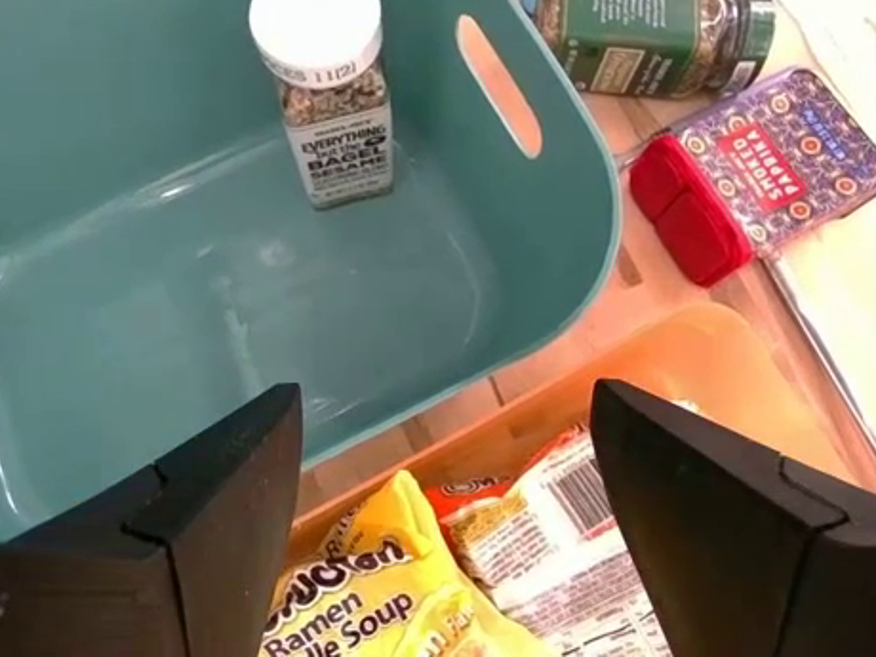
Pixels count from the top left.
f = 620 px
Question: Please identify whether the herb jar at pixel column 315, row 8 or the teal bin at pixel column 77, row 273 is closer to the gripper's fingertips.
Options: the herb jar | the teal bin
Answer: the herb jar

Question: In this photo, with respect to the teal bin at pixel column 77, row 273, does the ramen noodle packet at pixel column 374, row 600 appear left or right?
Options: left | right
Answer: right

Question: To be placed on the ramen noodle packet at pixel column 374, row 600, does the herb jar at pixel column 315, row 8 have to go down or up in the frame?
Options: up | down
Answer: down

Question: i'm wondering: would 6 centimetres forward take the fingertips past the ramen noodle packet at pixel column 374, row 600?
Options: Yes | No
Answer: No

